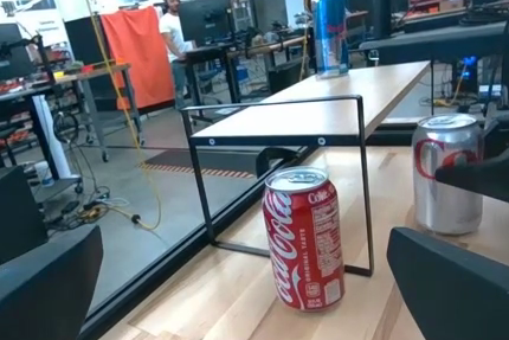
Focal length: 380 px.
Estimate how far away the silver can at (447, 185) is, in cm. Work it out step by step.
Actual span ≈ 12.7 cm
Endpoints: (447, 115), (447, 233)
Span in the image = 233 − 115 = 118 px
Distance = focal length × actual span / span in the image = 380 × 12.7 / 118 = 40.9 cm
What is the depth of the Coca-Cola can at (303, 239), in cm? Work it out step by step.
Actual span ≈ 12.7 cm
Endpoints: (296, 167), (311, 309)
Span in the image = √((311 − 296)² + (309 − 167)²) = 143 px
Distance = focal length × actual span / span in the image = 380 × 12.7 / 143 = 33.7 cm
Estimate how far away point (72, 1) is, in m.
4.63
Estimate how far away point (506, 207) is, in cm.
44.1
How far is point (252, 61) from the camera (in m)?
4.98
